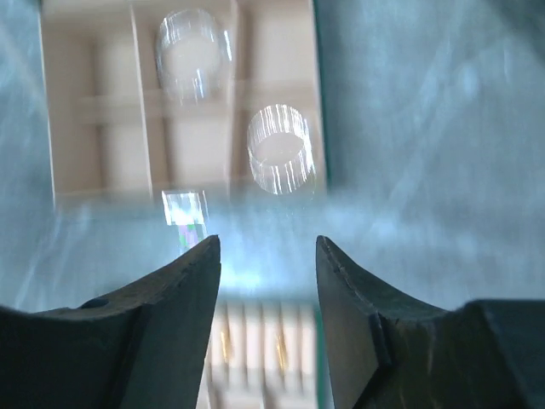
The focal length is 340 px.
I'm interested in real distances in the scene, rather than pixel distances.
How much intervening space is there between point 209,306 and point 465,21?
0.299 metres

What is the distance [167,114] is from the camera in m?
0.319

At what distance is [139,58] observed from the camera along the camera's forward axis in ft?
0.995

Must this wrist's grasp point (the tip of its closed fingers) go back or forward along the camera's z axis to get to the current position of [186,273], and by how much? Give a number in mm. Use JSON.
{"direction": "back", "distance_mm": 50}

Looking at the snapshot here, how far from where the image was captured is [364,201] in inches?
11.48

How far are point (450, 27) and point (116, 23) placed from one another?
0.293 m

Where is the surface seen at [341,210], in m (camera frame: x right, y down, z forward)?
(0.055, 0.007, 0.295)

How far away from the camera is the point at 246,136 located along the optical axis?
1.009ft

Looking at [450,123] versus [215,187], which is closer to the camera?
[450,123]

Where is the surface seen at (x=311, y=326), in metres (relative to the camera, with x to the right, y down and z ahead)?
(0.029, 0.112, 0.302)

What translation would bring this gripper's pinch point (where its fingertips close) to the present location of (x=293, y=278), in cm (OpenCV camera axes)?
(1.9, 5.0, 15.5)

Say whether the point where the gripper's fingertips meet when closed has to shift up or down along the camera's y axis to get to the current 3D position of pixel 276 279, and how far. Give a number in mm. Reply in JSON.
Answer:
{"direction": "down", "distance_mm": 52}

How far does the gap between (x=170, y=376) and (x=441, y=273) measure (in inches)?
10.23

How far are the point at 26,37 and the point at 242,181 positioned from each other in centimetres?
27.5

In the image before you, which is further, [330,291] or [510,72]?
[510,72]

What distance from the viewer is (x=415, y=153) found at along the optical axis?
0.283 m

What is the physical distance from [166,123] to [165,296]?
0.270 metres

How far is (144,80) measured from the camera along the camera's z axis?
308mm

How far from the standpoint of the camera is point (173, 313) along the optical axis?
0.277 feet

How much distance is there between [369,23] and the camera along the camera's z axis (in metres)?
0.286

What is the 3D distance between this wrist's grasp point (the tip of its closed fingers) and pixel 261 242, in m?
0.160

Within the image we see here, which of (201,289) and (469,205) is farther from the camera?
(469,205)

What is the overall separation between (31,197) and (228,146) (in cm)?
22.2

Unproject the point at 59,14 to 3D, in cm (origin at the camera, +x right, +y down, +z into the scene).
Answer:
(-18.5, -15.8, 27.8)

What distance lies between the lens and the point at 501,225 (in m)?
0.274
